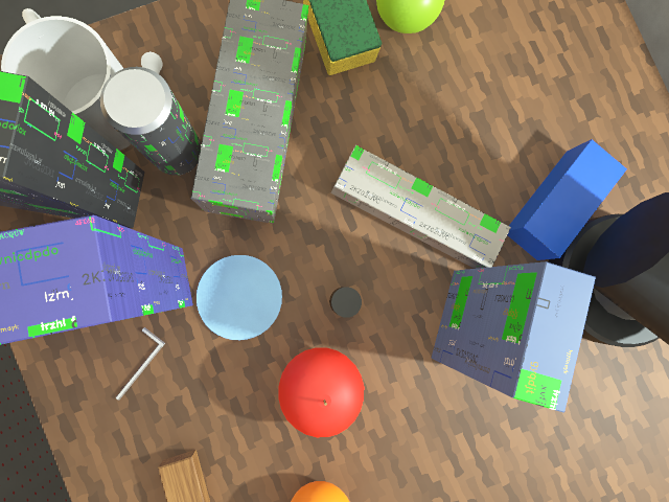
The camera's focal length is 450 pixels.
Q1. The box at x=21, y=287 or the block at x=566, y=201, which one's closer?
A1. box

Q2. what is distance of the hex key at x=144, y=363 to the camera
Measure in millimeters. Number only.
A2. 445

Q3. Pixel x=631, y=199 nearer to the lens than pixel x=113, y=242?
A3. Nope.

